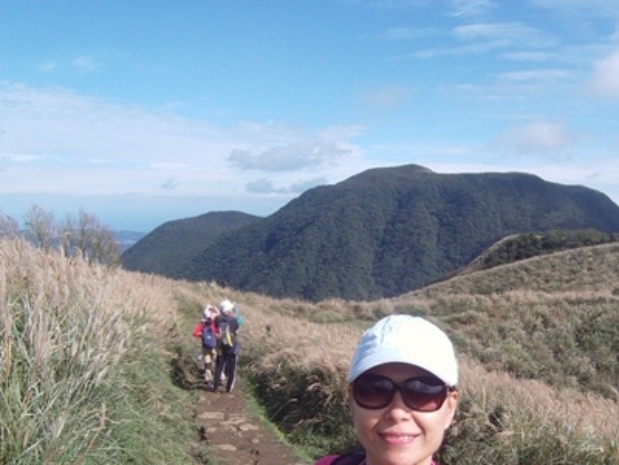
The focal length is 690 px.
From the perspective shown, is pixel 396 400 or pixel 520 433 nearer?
pixel 396 400

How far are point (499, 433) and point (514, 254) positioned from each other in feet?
176

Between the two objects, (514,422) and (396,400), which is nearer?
(396,400)

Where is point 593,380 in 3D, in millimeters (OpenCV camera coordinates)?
(8608, 4477, 19757)

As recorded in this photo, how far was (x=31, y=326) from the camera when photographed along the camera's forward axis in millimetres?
4387

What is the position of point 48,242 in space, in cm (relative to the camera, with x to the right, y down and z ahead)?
(-316, 17, 894)

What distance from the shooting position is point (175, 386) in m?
10.3

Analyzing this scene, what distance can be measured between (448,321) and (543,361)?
4.74 metres

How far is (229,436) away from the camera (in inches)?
330

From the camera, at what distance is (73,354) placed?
5.03 m

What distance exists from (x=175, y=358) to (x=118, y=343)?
6073mm

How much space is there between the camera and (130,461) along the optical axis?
17.8ft

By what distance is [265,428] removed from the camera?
29.5ft

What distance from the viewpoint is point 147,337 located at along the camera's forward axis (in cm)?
1033

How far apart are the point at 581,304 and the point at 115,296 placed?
2210 centimetres

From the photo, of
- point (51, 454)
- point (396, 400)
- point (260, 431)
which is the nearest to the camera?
point (396, 400)

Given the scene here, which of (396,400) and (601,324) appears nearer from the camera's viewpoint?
(396,400)

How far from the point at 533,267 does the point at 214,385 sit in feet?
121

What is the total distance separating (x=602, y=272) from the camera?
39.2 metres

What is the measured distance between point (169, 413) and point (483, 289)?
119 feet

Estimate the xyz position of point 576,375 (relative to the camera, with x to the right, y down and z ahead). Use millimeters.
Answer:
(8185, 4388, 20054)

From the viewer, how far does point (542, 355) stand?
20.9 metres

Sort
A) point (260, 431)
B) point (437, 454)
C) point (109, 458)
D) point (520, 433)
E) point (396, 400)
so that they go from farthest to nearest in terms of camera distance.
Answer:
point (260, 431)
point (437, 454)
point (520, 433)
point (109, 458)
point (396, 400)
